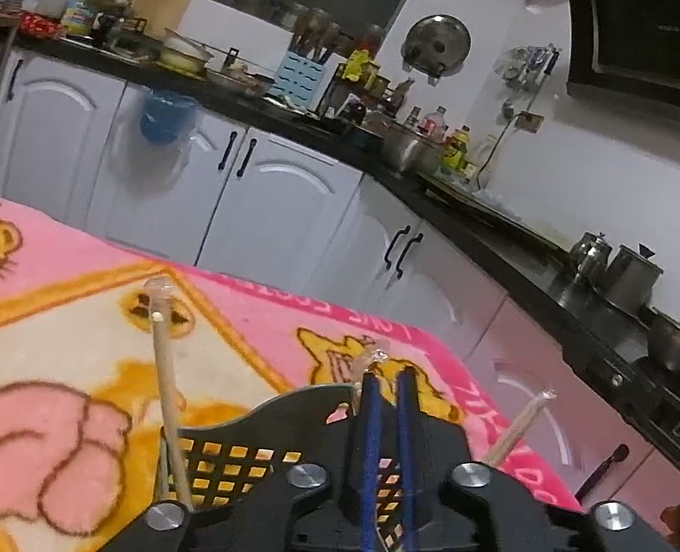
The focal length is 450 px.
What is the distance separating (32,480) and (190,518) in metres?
0.27

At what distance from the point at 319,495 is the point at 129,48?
1820 millimetres

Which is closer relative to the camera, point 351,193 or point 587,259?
point 587,259

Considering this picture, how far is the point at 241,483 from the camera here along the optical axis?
0.744 feet

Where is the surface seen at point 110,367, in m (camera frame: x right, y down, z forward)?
(-0.210, 0.082, 0.369)

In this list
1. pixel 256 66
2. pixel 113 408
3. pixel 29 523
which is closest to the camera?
pixel 29 523

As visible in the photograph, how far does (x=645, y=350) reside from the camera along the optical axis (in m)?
0.64

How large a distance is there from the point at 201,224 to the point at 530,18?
174.2 cm

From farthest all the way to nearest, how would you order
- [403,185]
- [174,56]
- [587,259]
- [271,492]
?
[174,56]
[403,185]
[587,259]
[271,492]

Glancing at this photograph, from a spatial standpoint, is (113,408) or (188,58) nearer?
(113,408)

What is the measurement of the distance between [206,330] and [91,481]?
253mm

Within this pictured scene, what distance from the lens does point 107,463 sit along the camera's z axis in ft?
0.92

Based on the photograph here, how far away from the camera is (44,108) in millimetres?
1091

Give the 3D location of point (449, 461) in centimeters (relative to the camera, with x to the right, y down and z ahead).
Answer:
(2.1, 3.6, 8.2)

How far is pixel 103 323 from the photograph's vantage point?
41.8cm

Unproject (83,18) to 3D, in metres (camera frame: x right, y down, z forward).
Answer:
(-0.989, -0.958, 1.304)

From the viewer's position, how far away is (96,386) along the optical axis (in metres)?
0.34

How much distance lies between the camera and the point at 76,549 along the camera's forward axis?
0.680ft

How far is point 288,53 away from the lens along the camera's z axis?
1.71m

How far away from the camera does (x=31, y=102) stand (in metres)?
1.07

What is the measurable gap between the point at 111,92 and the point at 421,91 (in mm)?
1319

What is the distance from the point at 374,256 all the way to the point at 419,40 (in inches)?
44.79

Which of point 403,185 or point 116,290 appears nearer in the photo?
point 116,290
